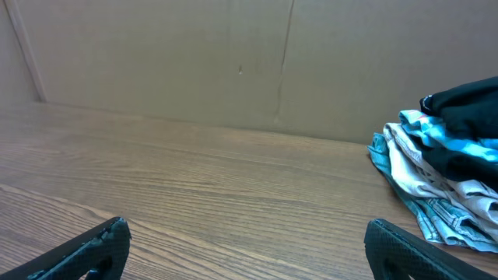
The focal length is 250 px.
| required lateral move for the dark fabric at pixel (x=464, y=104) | right |
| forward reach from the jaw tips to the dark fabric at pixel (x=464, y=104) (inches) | 10.0 |
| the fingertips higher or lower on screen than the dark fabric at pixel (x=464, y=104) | lower |
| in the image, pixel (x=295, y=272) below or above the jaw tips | below |
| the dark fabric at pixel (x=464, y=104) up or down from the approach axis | down |
